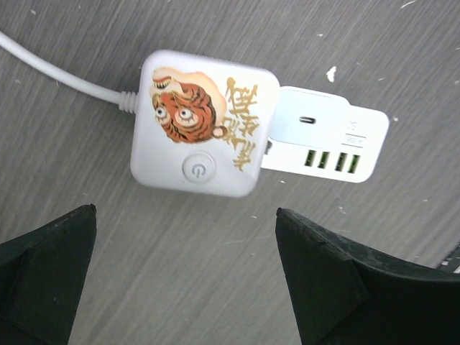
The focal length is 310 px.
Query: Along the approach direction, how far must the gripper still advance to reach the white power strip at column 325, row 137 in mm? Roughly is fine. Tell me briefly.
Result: The white power strip at column 325, row 137: 28 mm.
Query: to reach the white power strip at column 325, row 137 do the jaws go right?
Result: yep
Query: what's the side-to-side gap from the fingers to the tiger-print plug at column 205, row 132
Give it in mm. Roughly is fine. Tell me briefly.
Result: 9 mm to the right, more or less.
